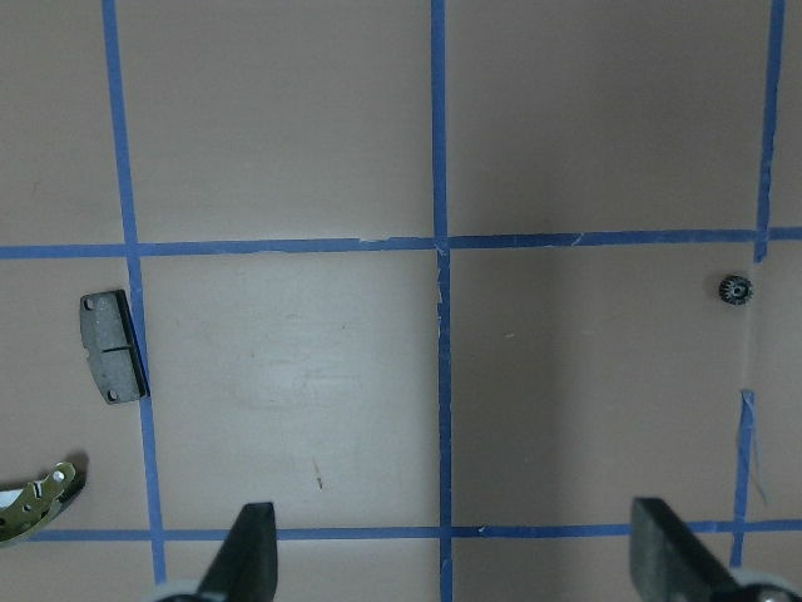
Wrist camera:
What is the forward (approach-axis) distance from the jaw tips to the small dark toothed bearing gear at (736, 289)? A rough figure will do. Roughly 0.29 metres.
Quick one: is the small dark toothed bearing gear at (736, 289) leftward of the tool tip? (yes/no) No.
